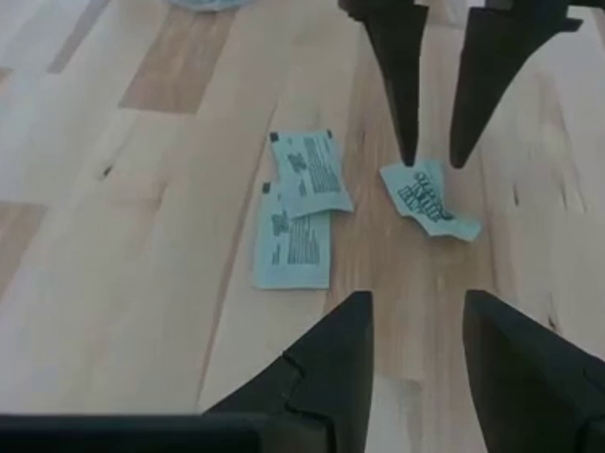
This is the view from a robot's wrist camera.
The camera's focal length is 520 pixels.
Let me know the depth of the spot at (273,234). Answer in centimeters. Tell me briefly. Approximately 25.5 cm.
What's the depth of the curled sachet at (428,197) in this frame? Answer in centimeters. Tell me briefly. Close to 26.5 cm.
What's the depth of the spot at (315,123) in this frame? Answer in centimeters. Answer in a sentence. It's 30.4 cm away.
70 cm: is the spot at (237,60) farther than that from the camera? (yes/no) No
In this picture, how far from the camera is the spot at (329,10)? Answer in centimeters. Answer in a sentence. It's 37.7 cm away.
how far away is the spot at (454,226) from the camera in this shot
Answer in centimeters. Answer in a sentence. The camera is 25.4 cm from the spot at (454,226).
